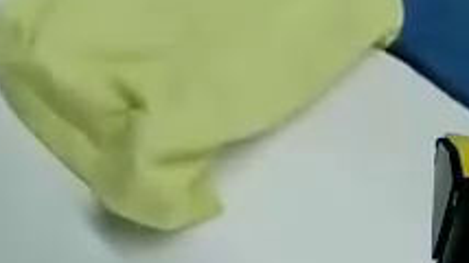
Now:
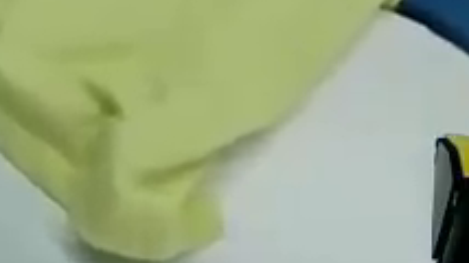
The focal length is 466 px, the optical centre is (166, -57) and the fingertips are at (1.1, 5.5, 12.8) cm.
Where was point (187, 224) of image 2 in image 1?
[192, 203]
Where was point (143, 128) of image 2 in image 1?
[162, 121]
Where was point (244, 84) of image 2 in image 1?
[250, 95]
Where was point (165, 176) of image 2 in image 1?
[176, 163]
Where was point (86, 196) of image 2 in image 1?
[108, 174]
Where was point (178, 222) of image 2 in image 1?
[185, 200]
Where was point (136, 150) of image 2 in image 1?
[156, 138]
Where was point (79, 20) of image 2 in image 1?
[112, 31]
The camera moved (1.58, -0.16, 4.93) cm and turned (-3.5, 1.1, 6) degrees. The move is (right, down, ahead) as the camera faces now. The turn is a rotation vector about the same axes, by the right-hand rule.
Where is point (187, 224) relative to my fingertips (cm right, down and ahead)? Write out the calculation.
Same point in image 1: (192, 203)
Lens distortion: large, but it mostly cancels out here
Without the rotation = (192, 203) rotated by (3.5, -1.1, -6) degrees = (207, 163)
Parallax in y = 163 − 224 = -61 px
Pixels from centre = 163 − (-57) = 220 px
Depth = (focal length × move down − pixels from centre × move ahead) / parallax = (466 × (-0.16) − 220 × 4.93) / (-61) = (-74.56 − 1084.6) / (-61) = -1159.16 / (-61) = 19.0 cm
Right of the camera ≈ 1.0 cm
Down from the camera ≈ 13.2 cm
From the fingertips = (right, down, depth) − fingertips = (1.0, 13.2, 19.0) − (1.1, 5.5, 12.8) = (-0.1, 7.7, 6.2) cm
Between the fingers? no
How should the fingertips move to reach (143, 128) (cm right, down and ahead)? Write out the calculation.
Same point in image 1: (162, 121)
Lens distortion: large, but it mostly cancels out here
Without the rotation = (162, 121) rotated by (3.5, -1.1, -6) degrees = (170, 89)
Parallax in y = 89 − 128 = -39 px
Pixels from centre = 89 − (-57) = 146 px
Depth = (focal length × move down − pixels from centre × move ahead) / parallax = (466 × (-0.16) − 146 × 4.93) / (-39) = (-74.56 − 719.78) / (-39) = -794.34 / (-39) = 20.4 cm
Right of the camera ≈ -1.1 cm
Down from the camera ≈ 8.6 cm
From the fingertips = (right, down, depth) − fingertips = (-1.1, 8.6, 20.4) − (1.1, 5.5, 12.8) = (-2.2, 3.1, 7.6) cm
Between the fingers? no
